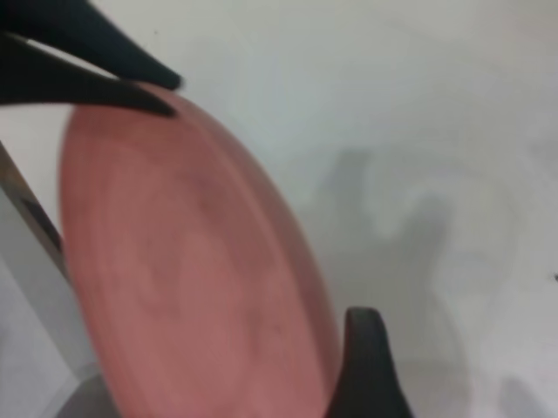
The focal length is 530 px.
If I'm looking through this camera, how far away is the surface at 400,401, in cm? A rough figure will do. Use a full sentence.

The z-distance from the camera to the surface at 400,401 is 9 centimetres.

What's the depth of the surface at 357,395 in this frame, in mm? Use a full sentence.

Along the camera's viewing axis, the surface at 357,395 is 88 millimetres out.

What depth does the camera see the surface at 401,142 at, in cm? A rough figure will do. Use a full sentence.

From where the picture was taken, the surface at 401,142 is about 40 centimetres away.

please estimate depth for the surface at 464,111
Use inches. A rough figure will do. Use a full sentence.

Relative to the camera, the surface at 464,111 sits at a depth of 15 inches.

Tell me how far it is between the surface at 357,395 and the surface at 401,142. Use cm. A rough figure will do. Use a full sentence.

The direct distance between the surface at 357,395 and the surface at 401,142 works out to 33 centimetres.

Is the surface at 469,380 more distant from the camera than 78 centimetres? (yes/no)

no

